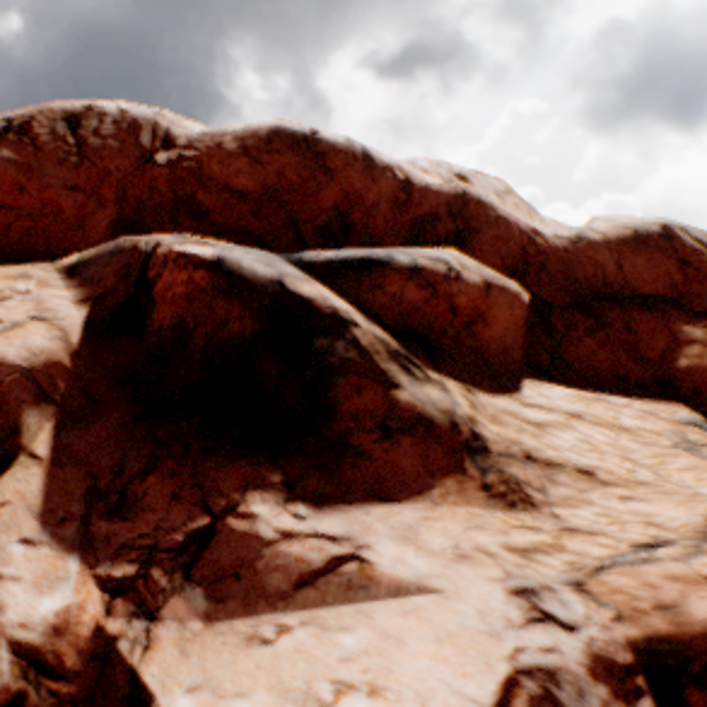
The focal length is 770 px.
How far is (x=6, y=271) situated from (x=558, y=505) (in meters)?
14.1

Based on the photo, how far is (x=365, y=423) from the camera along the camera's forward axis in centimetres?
1694

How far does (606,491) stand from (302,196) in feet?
38.6

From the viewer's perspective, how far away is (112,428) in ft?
51.6

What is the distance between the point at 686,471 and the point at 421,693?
1026cm

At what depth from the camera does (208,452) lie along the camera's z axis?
15626mm

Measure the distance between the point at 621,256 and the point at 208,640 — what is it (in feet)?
66.0

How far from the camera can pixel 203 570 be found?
44.0 ft

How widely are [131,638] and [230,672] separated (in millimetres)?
1753

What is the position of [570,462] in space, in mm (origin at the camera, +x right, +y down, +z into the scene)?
(4417, 2415, 17505)

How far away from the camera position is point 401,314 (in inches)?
822

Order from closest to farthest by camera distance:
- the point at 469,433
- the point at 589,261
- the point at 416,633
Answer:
the point at 416,633
the point at 469,433
the point at 589,261

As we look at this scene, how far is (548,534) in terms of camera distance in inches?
598

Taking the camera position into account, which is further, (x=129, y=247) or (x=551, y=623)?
(x=129, y=247)

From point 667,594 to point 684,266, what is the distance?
17.2 m

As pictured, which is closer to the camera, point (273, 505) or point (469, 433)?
point (273, 505)

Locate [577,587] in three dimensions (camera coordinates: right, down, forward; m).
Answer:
(3.62, 3.98, 13.55)

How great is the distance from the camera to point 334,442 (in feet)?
54.1

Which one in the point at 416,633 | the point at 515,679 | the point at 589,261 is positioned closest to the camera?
the point at 515,679

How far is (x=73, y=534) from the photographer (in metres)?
12.9

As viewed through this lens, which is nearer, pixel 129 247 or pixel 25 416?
pixel 25 416

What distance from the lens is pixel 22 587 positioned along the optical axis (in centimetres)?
1126

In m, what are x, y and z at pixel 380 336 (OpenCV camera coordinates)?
(0.48, -0.31, 18.82)
